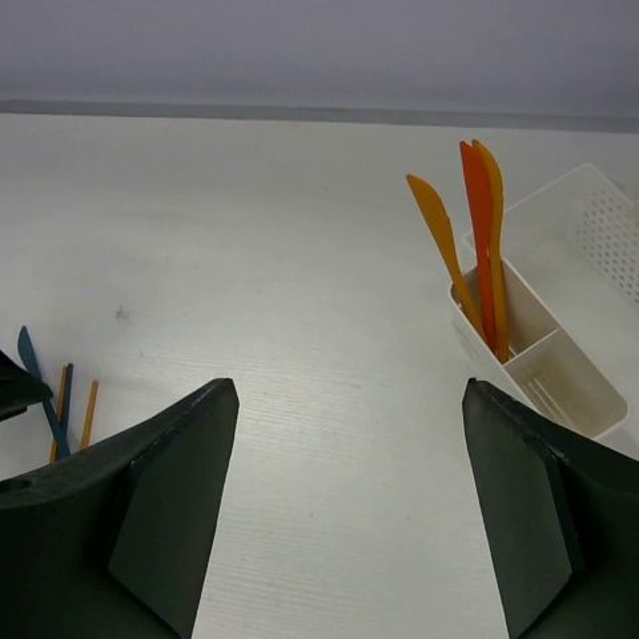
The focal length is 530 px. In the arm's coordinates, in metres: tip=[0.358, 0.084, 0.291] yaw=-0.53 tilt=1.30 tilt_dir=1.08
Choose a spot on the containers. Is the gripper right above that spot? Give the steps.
Containers: pixel (618, 280)
Going straight down, the gripper lands at: (399, 503)
Offset right in the picture ≈ 0.193 m
Offset up in the picture ≈ 0.173 m
Picture right, in the arm's axes = (cos(yaw), sin(yaw)) = (cos(-0.53), sin(-0.53)) = (0.863, -0.506)
Picture up, in the arm's axes = (-sin(yaw), cos(yaw)) = (0.506, 0.863)
Move = offset right × picture right + offset up × picture up = 0.193 × (0.863, -0.506) + 0.173 × (0.506, 0.863) = (0.254, 0.052) m
Target = tip + move = (0.358, 0.084) + (0.254, 0.052) = (0.612, 0.136) m
Length of the move = √(0.254² + 0.052²) = 0.259 m
Lined up (within 0.02 m)? 0.259 ≥ 0.02, so no
